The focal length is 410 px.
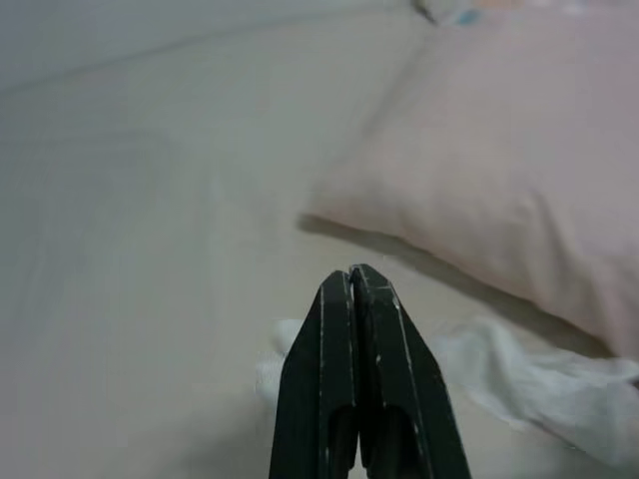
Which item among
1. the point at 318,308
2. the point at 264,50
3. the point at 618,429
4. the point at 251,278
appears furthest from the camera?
the point at 264,50

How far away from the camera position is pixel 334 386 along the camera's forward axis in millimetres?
68

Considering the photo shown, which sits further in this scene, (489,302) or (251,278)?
(251,278)

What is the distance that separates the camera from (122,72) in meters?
0.832

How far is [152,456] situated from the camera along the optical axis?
1.159ft

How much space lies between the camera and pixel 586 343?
0.323 meters

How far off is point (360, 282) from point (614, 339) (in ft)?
0.936

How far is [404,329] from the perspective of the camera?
0.254 feet

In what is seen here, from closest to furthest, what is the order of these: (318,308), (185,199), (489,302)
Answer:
1. (318,308)
2. (489,302)
3. (185,199)

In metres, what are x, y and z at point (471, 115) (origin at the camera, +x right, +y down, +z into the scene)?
(0.129, -0.106, 0.351)

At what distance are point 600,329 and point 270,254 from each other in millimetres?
307

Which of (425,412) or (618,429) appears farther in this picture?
(618,429)

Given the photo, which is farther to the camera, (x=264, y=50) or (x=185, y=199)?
(x=264, y=50)

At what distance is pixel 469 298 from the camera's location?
367 millimetres

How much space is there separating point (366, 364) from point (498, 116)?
32.9cm

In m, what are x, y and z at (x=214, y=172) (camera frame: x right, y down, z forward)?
(-0.147, -0.091, 0.561)

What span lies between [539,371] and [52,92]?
3.212 feet

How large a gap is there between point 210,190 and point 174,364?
0.767 feet

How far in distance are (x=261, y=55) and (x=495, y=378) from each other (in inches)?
27.89

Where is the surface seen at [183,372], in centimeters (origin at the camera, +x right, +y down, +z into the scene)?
(-13.2, 12.8, 39.1)

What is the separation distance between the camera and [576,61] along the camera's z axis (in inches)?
14.23

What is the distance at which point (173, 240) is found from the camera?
49.5 cm

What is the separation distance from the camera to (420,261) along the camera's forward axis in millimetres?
402
